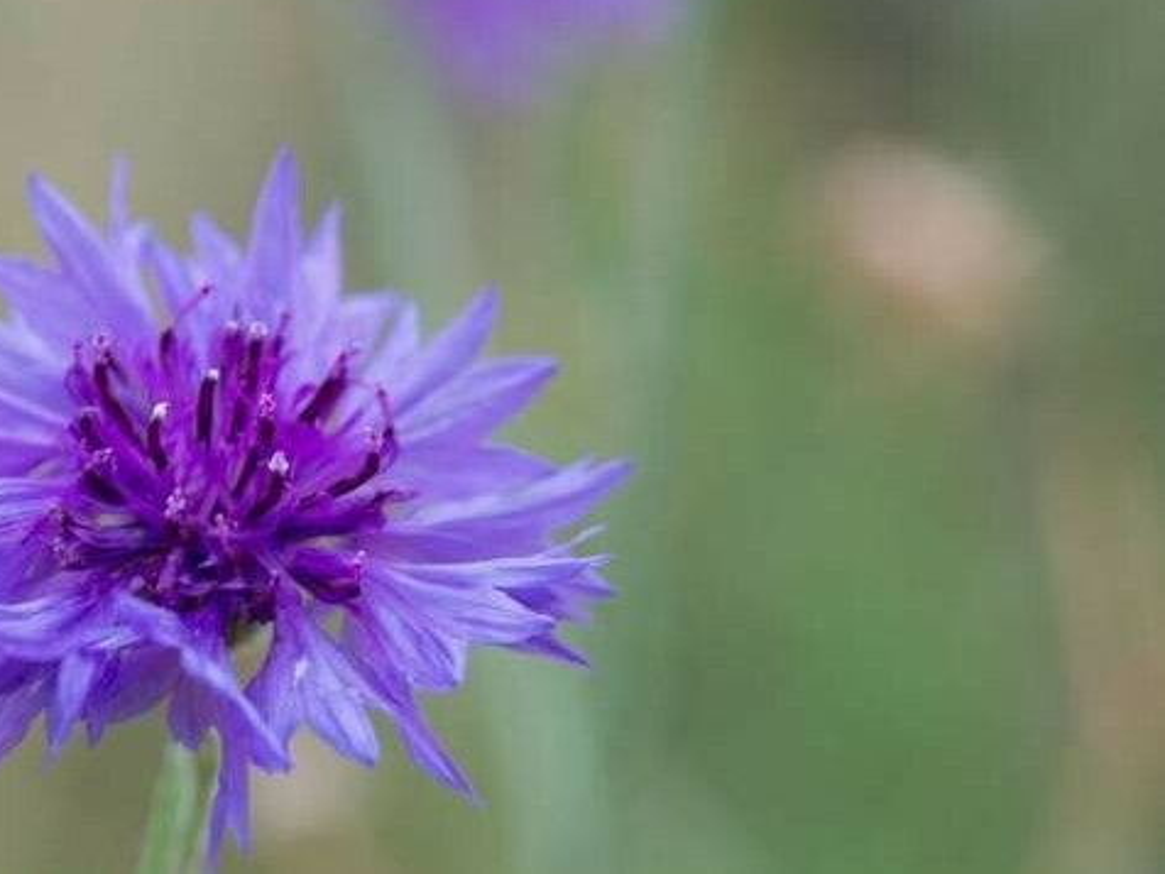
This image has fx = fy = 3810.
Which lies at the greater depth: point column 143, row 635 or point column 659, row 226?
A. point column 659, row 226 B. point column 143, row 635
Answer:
A. point column 659, row 226
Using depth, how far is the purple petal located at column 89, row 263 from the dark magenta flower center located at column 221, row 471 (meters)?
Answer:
0.011 m
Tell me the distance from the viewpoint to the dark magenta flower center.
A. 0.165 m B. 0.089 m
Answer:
A. 0.165 m
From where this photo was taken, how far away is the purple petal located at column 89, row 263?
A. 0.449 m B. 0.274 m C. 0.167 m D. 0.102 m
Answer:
C. 0.167 m
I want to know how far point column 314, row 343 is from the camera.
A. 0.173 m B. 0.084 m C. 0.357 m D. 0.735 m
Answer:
A. 0.173 m
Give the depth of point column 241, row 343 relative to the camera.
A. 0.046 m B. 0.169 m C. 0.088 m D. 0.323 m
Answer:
B. 0.169 m
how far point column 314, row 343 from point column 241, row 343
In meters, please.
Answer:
0.006 m
